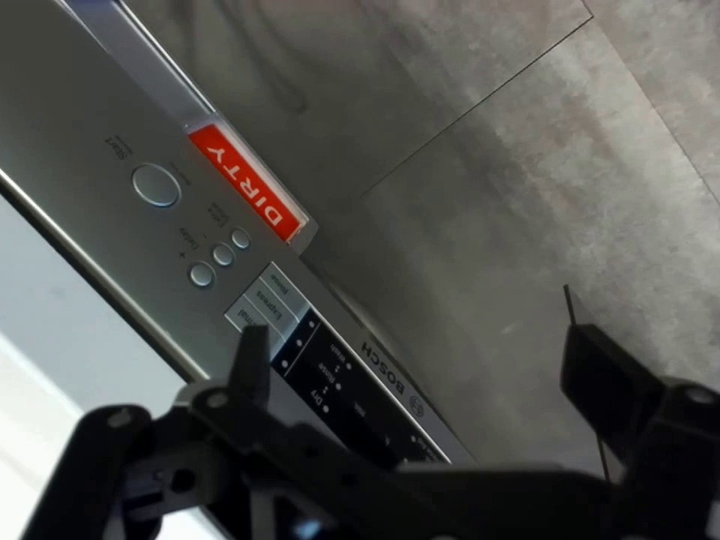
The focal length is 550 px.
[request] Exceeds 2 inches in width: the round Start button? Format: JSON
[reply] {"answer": false}
